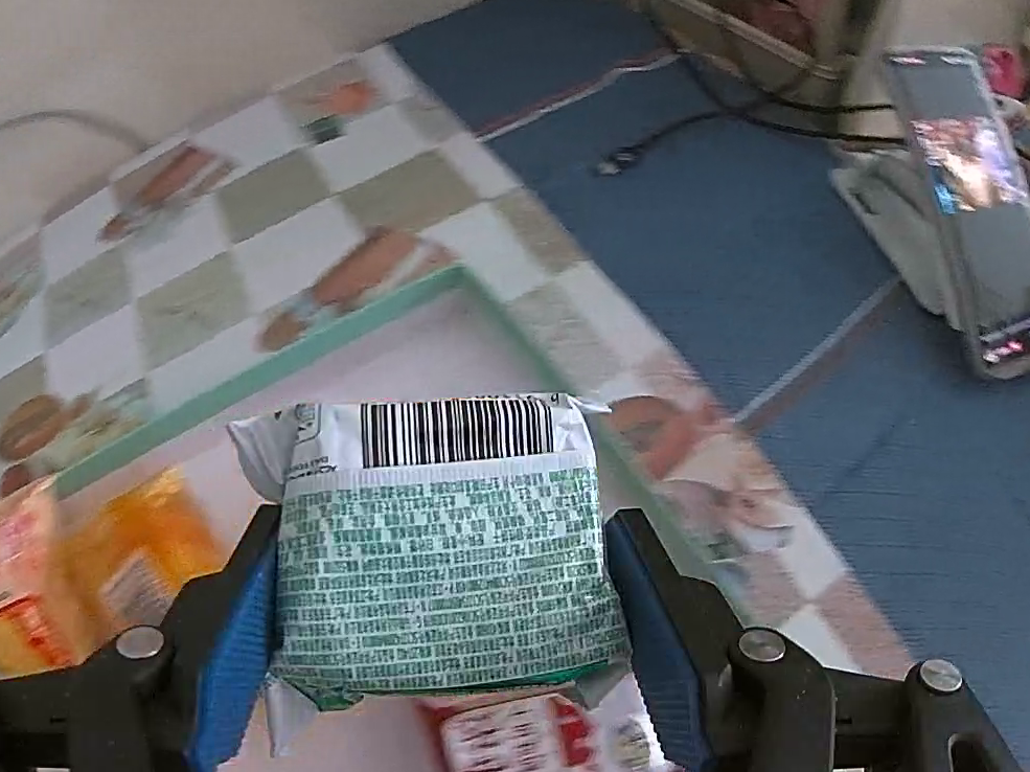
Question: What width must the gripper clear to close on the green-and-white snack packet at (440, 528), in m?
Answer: Roughly 0.054 meters.

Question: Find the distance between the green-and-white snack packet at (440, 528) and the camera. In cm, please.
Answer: Roughly 10.0 centimeters.

